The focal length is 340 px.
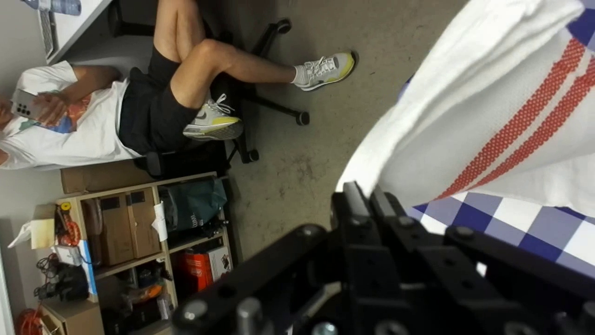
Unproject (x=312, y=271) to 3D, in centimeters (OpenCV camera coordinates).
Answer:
(0.5, 3.6, 12.0)

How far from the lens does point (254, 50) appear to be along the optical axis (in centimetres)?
161.9

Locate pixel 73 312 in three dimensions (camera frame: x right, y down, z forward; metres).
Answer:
(-0.869, 0.563, 1.327)

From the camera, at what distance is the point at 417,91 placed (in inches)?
6.00

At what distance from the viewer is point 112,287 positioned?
161.7 cm

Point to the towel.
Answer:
(465, 125)

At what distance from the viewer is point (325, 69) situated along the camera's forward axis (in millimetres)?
1375

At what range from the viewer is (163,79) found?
133.4 centimetres

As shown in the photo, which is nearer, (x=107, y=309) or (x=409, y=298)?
(x=409, y=298)

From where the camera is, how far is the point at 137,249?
5.373 ft

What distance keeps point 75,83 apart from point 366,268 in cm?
176.0

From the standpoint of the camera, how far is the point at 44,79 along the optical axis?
58.43 inches

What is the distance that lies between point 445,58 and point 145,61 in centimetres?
197.6

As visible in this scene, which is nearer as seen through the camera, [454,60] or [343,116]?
[454,60]

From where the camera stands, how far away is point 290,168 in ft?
5.62

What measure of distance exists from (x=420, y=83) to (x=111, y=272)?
1.66 m

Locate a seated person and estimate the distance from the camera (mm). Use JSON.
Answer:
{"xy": [153, 93], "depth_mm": 1311}

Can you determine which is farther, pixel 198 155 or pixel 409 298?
pixel 198 155

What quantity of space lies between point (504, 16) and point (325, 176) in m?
1.44
